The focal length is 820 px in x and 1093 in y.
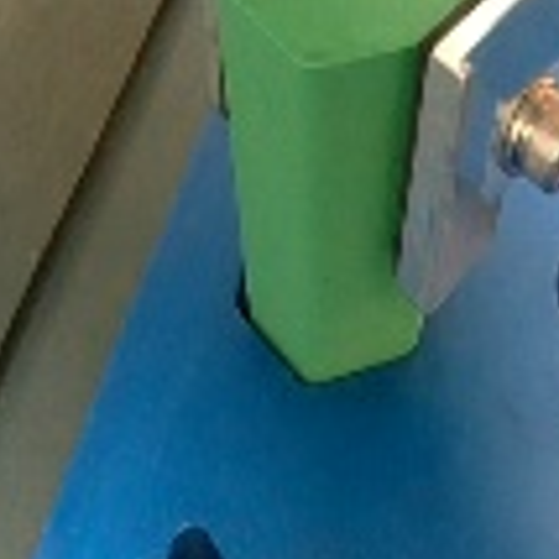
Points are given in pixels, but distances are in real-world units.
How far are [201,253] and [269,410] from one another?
35 mm

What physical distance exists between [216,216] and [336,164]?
0.221 feet

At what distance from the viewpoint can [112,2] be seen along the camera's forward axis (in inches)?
10.81

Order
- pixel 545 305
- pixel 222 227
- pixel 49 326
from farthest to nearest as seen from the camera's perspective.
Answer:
pixel 49 326
pixel 222 227
pixel 545 305

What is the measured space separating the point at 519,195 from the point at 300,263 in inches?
2.46

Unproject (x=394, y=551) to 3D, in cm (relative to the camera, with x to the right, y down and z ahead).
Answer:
(2.0, 3.6, 14.3)

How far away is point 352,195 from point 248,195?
23mm

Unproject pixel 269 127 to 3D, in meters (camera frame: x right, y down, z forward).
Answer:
(-0.002, -0.017, 0.126)

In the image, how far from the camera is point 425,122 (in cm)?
11.4

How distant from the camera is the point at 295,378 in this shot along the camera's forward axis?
161mm

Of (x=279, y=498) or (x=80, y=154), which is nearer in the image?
(x=279, y=498)

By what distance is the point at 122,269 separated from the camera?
9.65 inches

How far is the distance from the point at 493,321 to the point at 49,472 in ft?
0.398

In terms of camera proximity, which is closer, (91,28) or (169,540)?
(169,540)

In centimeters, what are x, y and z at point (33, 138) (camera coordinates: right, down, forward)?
(-7.3, -3.2, 24.7)

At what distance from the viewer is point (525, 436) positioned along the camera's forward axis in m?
0.150

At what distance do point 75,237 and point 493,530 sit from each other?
0.510 feet

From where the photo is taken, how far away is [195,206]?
0.617ft

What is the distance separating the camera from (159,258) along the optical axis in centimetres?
18.2

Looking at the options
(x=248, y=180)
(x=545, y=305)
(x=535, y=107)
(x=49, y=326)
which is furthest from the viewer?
(x=49, y=326)

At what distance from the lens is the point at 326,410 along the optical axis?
157mm

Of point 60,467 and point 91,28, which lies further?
point 91,28

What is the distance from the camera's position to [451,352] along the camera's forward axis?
160 mm
